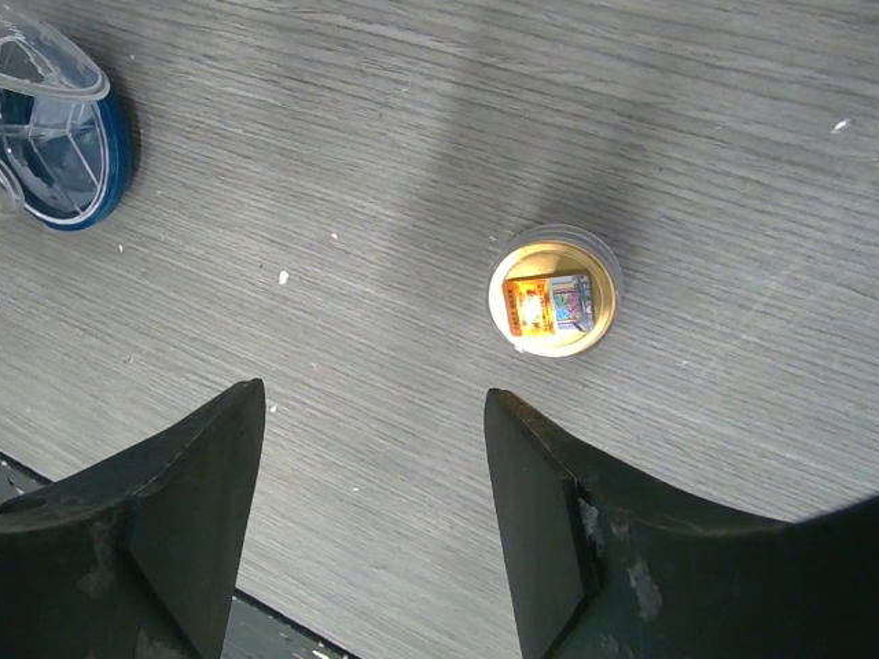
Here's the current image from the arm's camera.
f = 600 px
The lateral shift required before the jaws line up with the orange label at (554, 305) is 5.4 cm right.
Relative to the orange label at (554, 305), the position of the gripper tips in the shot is lower.
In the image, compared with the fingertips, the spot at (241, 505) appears lower.
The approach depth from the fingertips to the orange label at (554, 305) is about 3.5 cm.
